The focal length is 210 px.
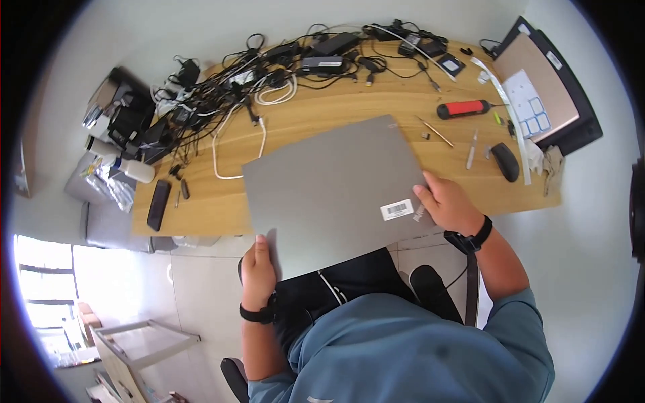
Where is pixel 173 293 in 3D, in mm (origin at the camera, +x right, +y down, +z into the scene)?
(-1158, 616, 1117)

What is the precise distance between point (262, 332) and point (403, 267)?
0.874 metres

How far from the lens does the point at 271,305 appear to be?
1.141ft

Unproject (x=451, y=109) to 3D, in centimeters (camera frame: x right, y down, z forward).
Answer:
(27.1, -22.5, 36.3)

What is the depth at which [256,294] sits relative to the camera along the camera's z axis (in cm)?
31.6

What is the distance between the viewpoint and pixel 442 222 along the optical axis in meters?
0.316

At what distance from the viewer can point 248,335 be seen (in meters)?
0.308

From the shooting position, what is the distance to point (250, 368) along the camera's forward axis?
0.998ft

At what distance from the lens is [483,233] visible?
0.938 ft

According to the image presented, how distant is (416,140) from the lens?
15.67 inches

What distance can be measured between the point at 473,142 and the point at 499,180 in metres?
0.110

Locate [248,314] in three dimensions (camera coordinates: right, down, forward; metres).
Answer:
(-0.143, 0.183, 0.311)

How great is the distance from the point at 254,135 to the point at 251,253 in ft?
0.913

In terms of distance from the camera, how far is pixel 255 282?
317 mm

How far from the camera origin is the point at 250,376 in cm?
30.1
